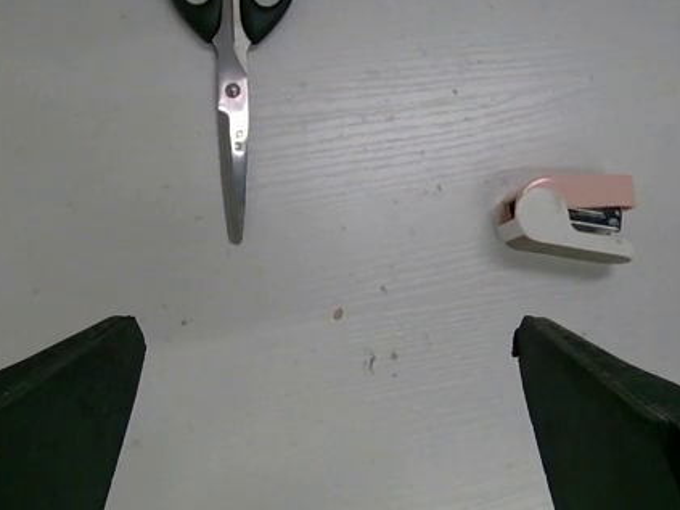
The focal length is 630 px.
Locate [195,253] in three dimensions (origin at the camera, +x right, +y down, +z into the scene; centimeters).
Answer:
(-6.6, -0.1, 28.9)

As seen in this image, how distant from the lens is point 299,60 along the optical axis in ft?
1.006

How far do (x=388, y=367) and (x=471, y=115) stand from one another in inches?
5.20

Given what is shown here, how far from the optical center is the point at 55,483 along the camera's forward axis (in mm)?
108

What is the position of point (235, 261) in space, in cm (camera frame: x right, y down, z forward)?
(-4.8, 0.3, 29.1)

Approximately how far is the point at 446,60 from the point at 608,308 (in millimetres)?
149

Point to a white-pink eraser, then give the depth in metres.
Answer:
(569, 216), 0.292 metres

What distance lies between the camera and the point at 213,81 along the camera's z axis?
299mm

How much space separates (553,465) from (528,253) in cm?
19.7

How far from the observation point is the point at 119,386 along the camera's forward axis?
0.449 ft

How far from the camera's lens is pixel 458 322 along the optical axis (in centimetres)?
30.1

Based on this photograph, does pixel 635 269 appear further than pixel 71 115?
Yes

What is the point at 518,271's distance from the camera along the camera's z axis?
12.15 inches

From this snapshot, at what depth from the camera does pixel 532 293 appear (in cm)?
30.8

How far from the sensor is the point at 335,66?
309 millimetres

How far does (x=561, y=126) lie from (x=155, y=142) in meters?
0.202

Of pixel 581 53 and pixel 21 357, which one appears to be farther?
pixel 581 53
